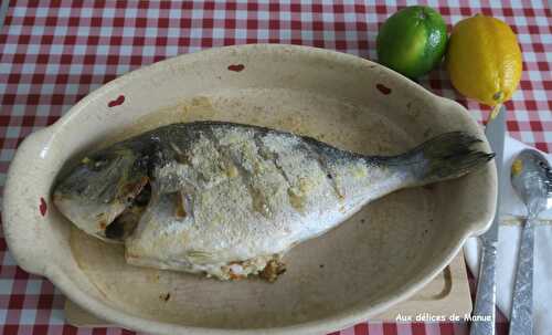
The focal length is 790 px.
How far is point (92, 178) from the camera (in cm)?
58.8
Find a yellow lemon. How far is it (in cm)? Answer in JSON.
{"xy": [484, 60], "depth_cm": 68.2}
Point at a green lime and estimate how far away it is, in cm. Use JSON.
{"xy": [412, 41], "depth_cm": 69.1}
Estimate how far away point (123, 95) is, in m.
0.663
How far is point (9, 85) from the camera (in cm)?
74.7
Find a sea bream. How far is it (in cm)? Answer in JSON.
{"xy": [239, 191], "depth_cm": 58.8}
